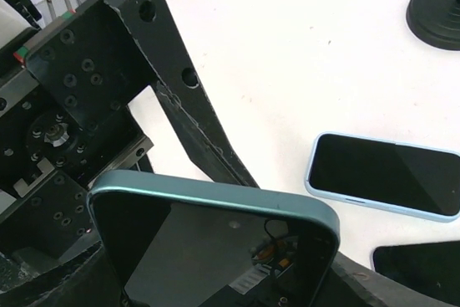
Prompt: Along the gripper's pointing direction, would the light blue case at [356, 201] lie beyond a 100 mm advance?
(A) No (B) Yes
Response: (B) Yes

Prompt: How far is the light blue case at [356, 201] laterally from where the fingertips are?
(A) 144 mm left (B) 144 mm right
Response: (B) 144 mm right

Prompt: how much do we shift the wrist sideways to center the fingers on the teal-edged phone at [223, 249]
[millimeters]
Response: 3 mm right

